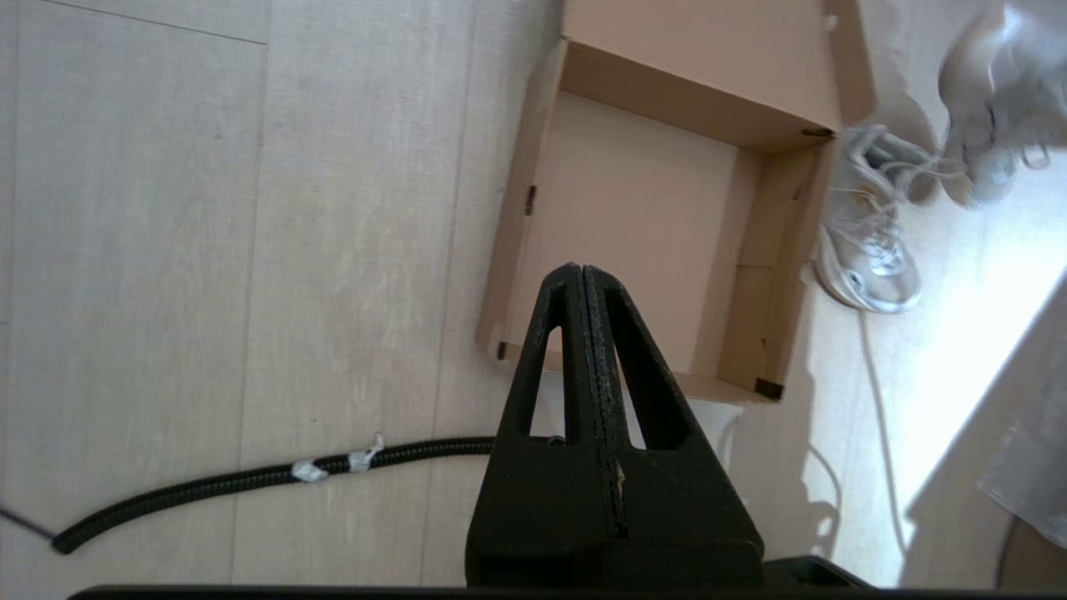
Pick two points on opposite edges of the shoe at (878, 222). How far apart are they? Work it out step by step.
True span ≈ 22.0 cm
Endpoints: (850, 305), (906, 142)
Apparent span = √((906 - 850)² + (305 - 142)²) = 172 px
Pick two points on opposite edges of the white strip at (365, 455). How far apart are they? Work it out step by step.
True span ≈ 4.5 cm
Endpoints: (349, 469), (383, 442)
Apparent span = √((383 - 349)² + (469 - 442)²) = 43 px
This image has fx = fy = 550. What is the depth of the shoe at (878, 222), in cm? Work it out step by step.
Depth = focal length × true span / apparent span = 550 × 22.0 / 172 = 70.3 cm
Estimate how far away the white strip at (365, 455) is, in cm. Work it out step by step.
Depth = focal length × true span / apparent span = 550 × 4.5 / 43 = 57.6 cm
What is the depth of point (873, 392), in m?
0.802
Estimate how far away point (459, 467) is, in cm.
64.1
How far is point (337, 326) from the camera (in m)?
0.589
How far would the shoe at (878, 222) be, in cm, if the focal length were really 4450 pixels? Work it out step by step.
Depth = focal length × true span / apparent span = 4450 × 22.0 / 172 = 569.2 cm
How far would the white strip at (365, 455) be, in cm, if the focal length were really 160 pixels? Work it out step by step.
Depth = focal length × true span / apparent span = 160 × 4.5 / 43 = 16.7 cm
